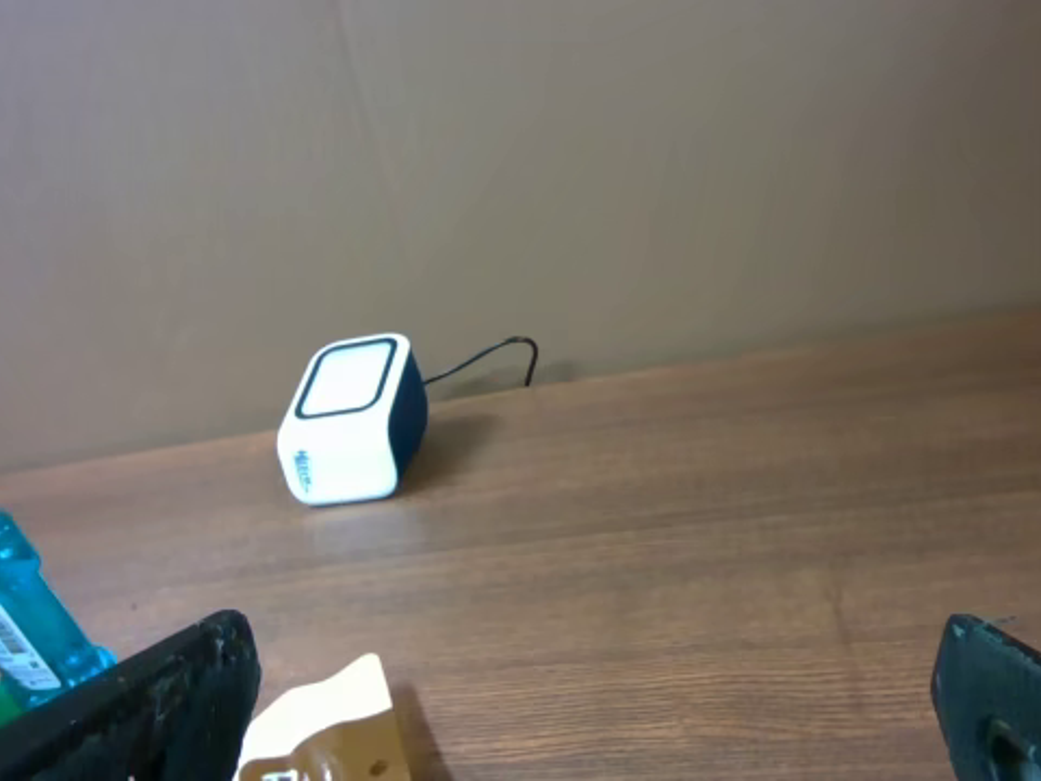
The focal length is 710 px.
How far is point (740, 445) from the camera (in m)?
0.486
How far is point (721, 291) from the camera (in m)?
0.608
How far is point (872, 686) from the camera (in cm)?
29.5
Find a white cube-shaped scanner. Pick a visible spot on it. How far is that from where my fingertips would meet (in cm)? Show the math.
Where the fingertips would meet: pixel (594, 647), depth ~ 9.5 cm
White cube-shaped scanner: pixel (350, 434), depth ~ 50.1 cm
Forward = object depth - fingertip depth = 50.1 - 9.5 = 40.6 cm
Right of the fingertips ~ -17.5 cm
Down from the fingertips ~ -0.2 cm
Straight-line distance = sqrt(forward**2 + right**2 + down**2) = sqrt(40.6**2 + (-17.5)**2 + (-0.2)**2) = 44.2 cm
